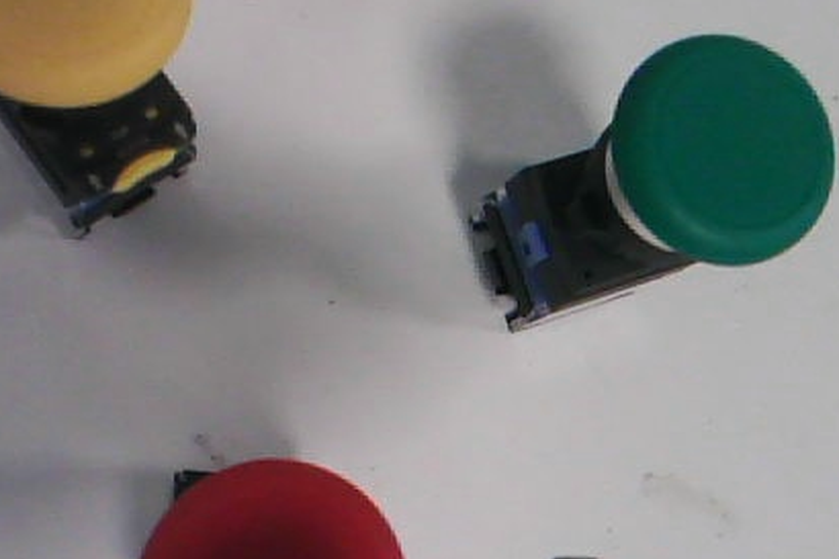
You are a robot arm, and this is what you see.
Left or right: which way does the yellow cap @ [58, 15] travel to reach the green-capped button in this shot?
Right.
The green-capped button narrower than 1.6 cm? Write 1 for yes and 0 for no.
0
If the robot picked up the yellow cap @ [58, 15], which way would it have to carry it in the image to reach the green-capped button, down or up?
Down.
